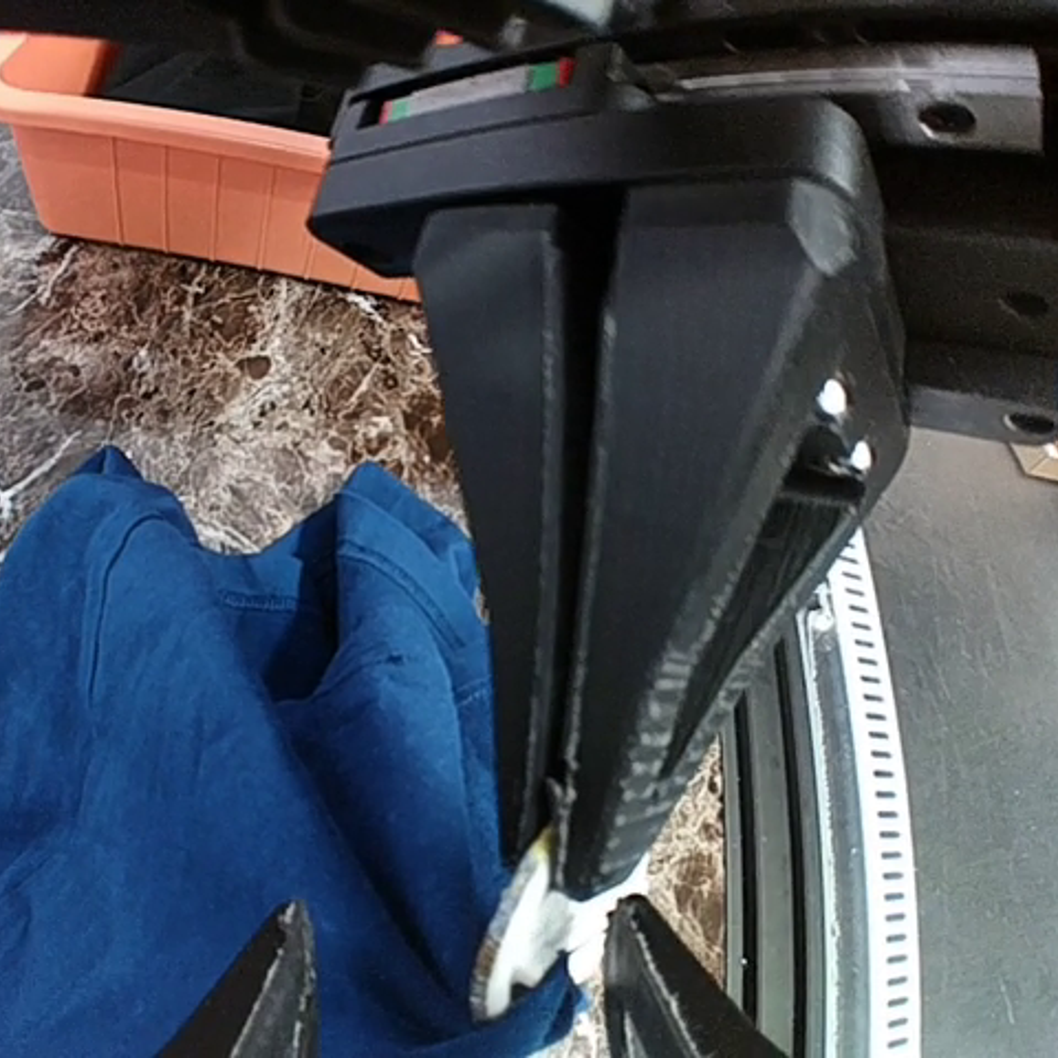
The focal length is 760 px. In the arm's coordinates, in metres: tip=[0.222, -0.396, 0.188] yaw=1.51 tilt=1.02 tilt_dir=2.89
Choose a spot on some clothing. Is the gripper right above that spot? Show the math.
Clothing: at (195, 739)
Going straight down, the gripper lands at: (462, 932)
Gap right in the picture ≈ -0.045 m
Gap up in the picture ≈ 0.059 m
Picture right, in the arm's axes = (cos(yaw), sin(yaw)) = (cos(1.51), sin(1.51)) = (0.061, 0.998)
Picture up, in the arm's axes = (-sin(yaw), cos(yaw)) = (-0.998, 0.061)
Move = gap right * picture right + gap up * picture up = -0.045 * (0.061, 0.998) + 0.059 * (-0.998, 0.061) = (-0.062, -0.041) m
Target = tip + move = (0.222, -0.396) + (-0.062, -0.041) = (0.160, -0.437) m
Distance to move = sqrt((-0.062)^2 + (-0.041)^2) = 0.074 m
Lined up (within 0.02 m)? 0.074 >= 0.02, so no
